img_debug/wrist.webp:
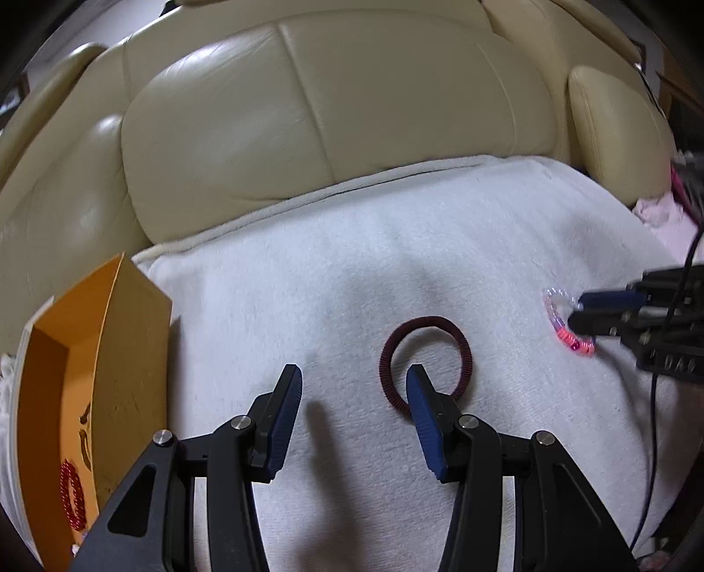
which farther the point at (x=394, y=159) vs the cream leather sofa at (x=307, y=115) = the point at (x=394, y=159)
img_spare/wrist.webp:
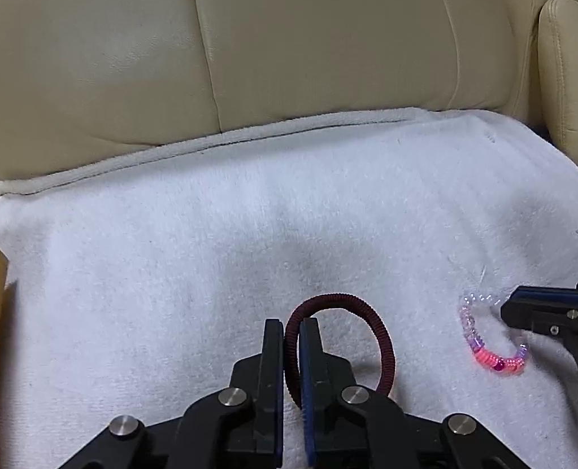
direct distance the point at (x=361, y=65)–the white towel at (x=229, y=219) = 0.198 metres
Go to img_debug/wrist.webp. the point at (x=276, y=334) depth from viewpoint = 0.162 metres
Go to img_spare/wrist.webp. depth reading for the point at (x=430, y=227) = 0.218 metres
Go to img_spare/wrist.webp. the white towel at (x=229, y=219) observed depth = 0.214 metres
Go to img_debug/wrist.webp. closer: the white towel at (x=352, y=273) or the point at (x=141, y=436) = the point at (x=141, y=436)
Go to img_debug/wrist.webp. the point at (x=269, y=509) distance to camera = 0.101 metres
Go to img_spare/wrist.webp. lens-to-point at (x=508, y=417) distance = 0.132 metres
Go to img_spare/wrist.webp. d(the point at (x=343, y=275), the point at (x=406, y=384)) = 0.068 metres
